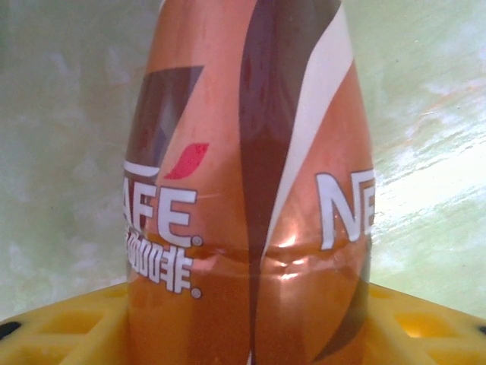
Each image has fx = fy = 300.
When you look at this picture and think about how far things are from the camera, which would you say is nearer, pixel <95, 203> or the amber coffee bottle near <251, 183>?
amber coffee bottle near <251, 183>
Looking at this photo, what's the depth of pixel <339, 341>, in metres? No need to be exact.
0.06
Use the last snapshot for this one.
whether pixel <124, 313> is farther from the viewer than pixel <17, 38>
no
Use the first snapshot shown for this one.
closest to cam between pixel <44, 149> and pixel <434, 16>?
pixel <434, 16>
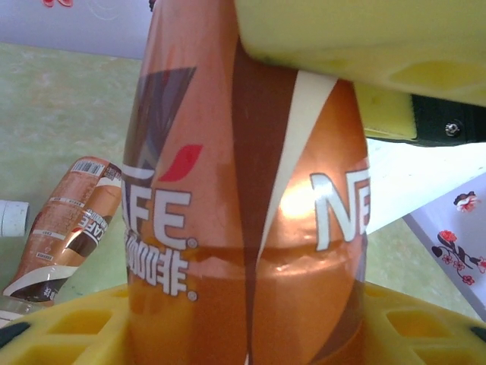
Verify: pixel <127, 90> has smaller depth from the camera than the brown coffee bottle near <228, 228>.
no
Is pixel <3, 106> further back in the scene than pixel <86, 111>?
no
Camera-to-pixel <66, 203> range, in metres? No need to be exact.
0.26
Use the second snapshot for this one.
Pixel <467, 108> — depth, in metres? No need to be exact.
0.10
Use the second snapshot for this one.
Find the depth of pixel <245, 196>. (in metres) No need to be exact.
0.05
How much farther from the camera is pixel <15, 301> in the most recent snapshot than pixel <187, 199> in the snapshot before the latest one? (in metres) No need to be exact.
0.17
